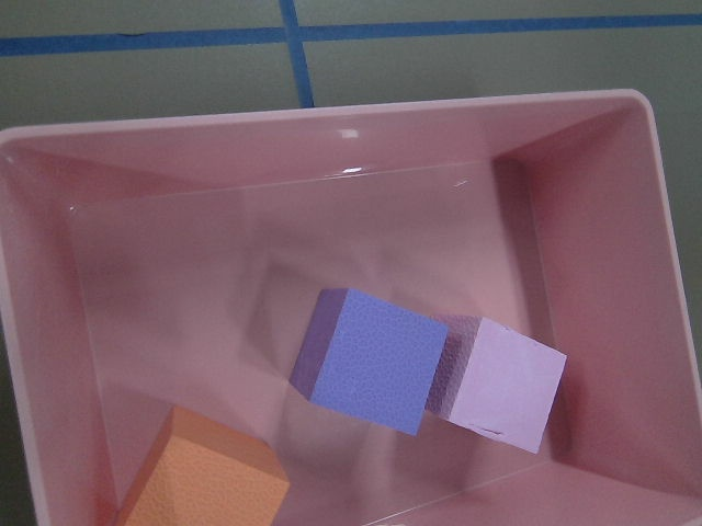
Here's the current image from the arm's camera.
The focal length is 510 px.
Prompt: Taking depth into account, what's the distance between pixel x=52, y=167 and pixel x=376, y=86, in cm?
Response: About 20.8 cm

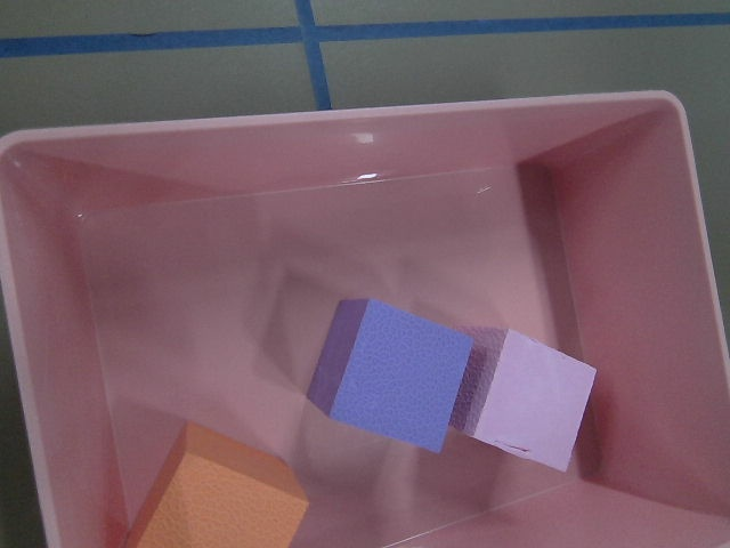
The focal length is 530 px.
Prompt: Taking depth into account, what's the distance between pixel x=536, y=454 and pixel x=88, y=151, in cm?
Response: About 26.3 cm

